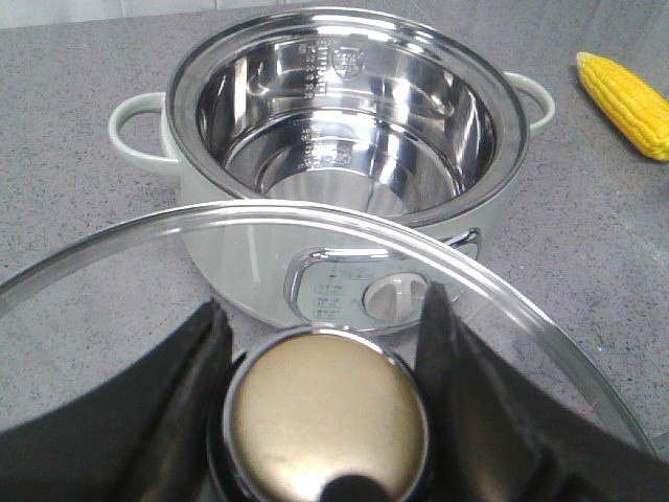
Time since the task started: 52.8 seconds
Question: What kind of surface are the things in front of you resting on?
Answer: A gray speckled tabletop

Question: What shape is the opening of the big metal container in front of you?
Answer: The opening is round.

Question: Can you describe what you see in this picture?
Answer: A gripper holds the knob of a clear lid with a metal rim near an open, empty metal pot, with a yellow corn cob off to the right.

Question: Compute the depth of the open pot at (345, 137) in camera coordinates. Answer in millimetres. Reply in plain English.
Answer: Estimated at 451 mm.

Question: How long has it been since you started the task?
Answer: 52.8 seconds

